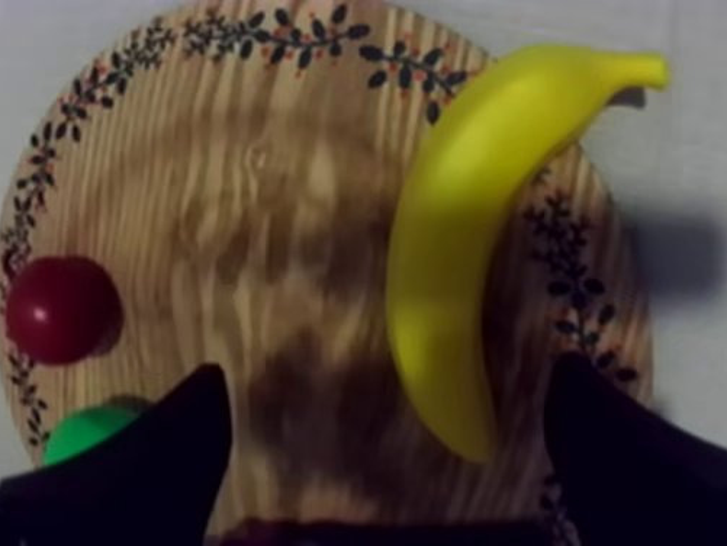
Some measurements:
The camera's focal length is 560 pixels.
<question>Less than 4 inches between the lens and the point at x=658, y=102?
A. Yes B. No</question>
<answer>B.</answer>
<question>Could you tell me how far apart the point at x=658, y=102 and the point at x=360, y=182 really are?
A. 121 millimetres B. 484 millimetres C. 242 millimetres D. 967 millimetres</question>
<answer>A.</answer>
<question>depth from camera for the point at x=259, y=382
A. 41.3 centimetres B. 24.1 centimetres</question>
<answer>B.</answer>
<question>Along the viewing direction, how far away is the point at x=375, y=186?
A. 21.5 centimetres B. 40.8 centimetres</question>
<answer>A.</answer>
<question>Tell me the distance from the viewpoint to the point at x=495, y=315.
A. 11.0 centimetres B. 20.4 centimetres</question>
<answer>B.</answer>
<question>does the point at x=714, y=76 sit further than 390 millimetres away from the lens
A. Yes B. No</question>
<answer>B.</answer>
